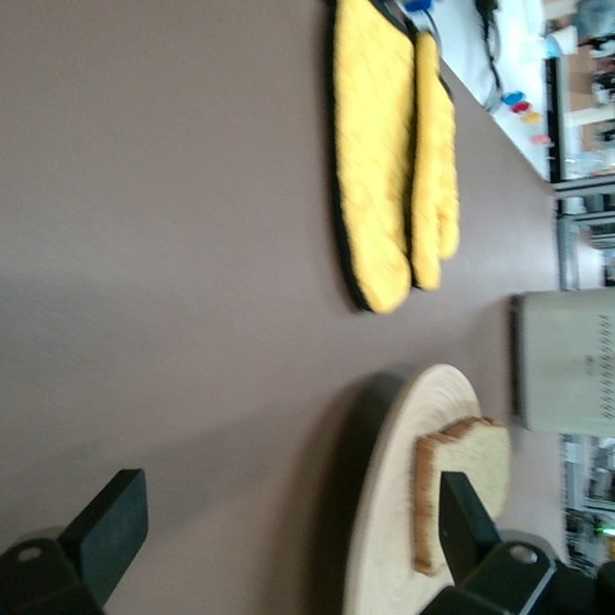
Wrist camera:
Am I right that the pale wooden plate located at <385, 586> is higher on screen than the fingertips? no
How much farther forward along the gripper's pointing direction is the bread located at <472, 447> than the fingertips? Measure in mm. 266 millimeters
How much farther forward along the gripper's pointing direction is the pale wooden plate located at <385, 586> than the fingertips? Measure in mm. 181 millimeters
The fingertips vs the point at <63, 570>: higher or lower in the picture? higher
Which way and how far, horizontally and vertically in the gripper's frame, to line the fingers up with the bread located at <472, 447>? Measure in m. right: 0.140 meters, down: 0.080 meters
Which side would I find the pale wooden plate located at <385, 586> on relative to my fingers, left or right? right
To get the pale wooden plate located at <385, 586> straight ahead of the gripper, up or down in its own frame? down
